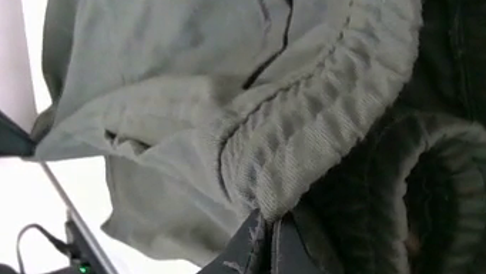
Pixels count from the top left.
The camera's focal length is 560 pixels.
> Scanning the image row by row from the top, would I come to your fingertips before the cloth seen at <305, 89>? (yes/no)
No.
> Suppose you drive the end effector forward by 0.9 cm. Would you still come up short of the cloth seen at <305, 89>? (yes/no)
Yes.
